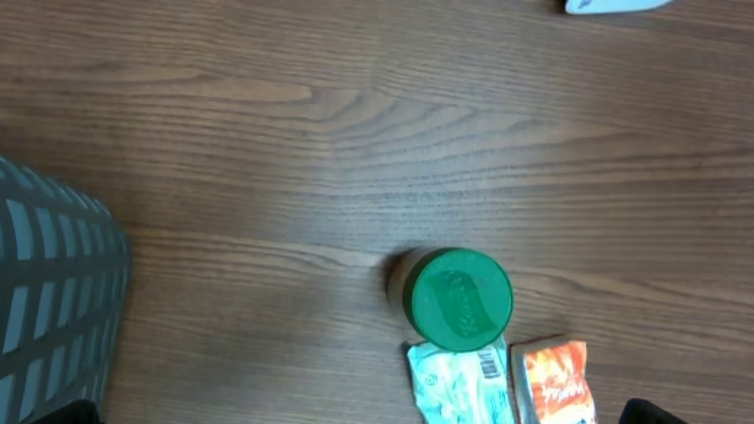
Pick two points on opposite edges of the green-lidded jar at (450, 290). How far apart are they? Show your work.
Actual span ~ 6.3 cm
Opposite edges: (450, 248), (450, 349)
Span in the image = 349 - 248 = 101 px
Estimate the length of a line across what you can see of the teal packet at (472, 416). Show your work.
Actual span ~ 6.4 cm
Opposite edges: (426, 423), (511, 411)
Span in the image = sqrt((511 - 426)**2 + (423 - 411)**2) = 86 px
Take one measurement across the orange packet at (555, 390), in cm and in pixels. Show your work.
Actual span ~ 5.5 cm
Opposite edges: (515, 396), (588, 386)
Span in the image = sqrt((588 - 515)**2 + (396 - 386)**2) = 74 px
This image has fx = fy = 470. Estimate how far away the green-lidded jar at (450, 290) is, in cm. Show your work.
Distance from the camera = focal length * actual span / span in the image = 470 * 6.3 / 101 = 29.3 cm
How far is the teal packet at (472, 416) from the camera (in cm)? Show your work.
Distance from the camera = focal length * actual span / span in the image = 470 * 6.4 / 86 = 35.0 cm
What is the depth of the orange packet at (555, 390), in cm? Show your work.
Distance from the camera = focal length * actual span / span in the image = 470 * 5.5 / 74 = 34.9 cm
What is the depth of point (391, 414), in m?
0.381
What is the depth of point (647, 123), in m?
0.383
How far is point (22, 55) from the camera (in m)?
0.356
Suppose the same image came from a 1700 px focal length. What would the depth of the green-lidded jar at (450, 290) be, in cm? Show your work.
Distance from the camera = focal length * actual span / span in the image = 1700 * 6.3 / 101 = 106.0 cm
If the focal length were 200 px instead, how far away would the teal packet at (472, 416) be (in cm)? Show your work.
Distance from the camera = focal length * actual span / span in the image = 200 * 6.4 / 86 = 14.9 cm
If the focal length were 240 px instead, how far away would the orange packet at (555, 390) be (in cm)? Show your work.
Distance from the camera = focal length * actual span / span in the image = 240 * 5.5 / 74 = 17.8 cm
